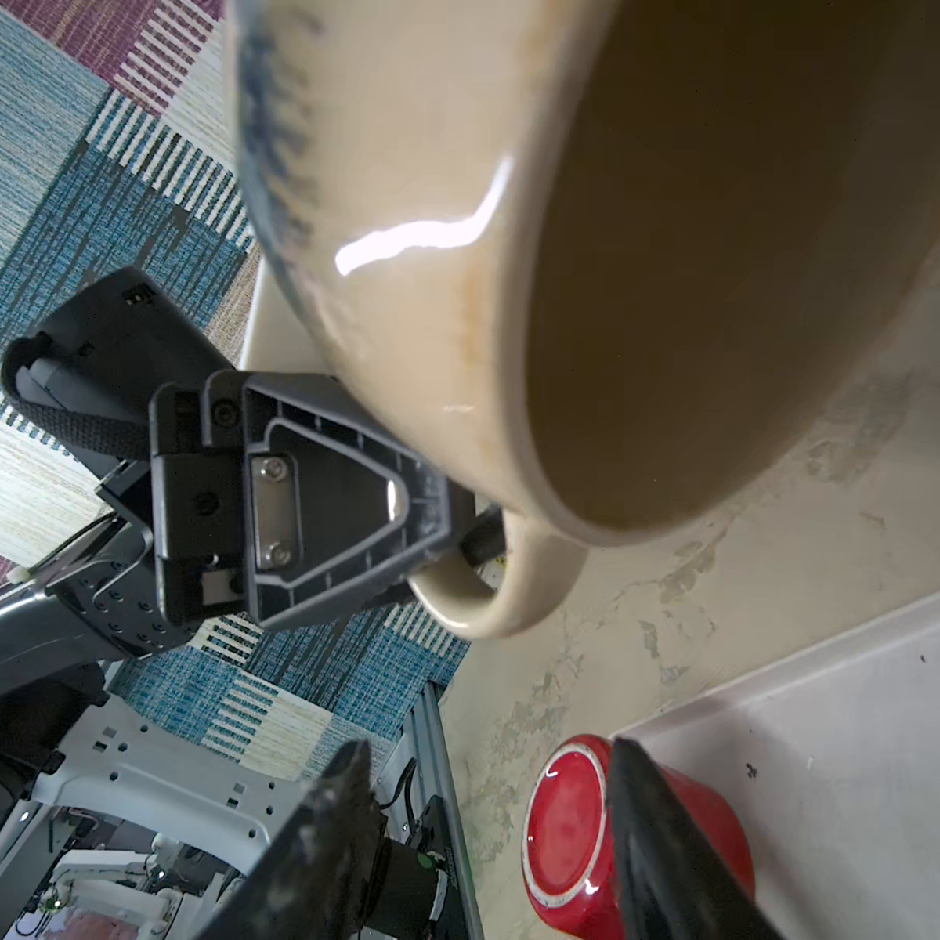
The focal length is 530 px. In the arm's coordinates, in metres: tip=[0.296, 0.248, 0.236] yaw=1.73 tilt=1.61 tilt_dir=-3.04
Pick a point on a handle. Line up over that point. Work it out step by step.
Handle: at (512, 601)
Where the gripper would land: right of the picture
Error right in the picture ≈ 0.024 m, after correcting for the viewing angle (in raw pixels, the point is left of the landing spot)
Error up in the picture ≈ 0.010 m
Picture right, in the arm's axes = (cos(yaw), sin(yaw)) = (cos(1.73), sin(1.73)) = (-0.159, 0.987)
Picture up, in the arm's axes = (-sin(yaw), cos(yaw)) = (-0.987, -0.159)
Move = error right * picture right + error up * picture up = 0.024 * (-0.159, 0.987) + 0.010 * (-0.987, -0.159) = (-0.014, 0.022) m
Goal = tip + move = (0.296, 0.248) + (-0.014, 0.022) = (0.282, 0.270) m
Distance to move = sqrt((-0.014)^2 + 0.022^2) = 0.026 m
Lined up to begin with (within 0.02 m)? 0.026 >= 0.02, so no
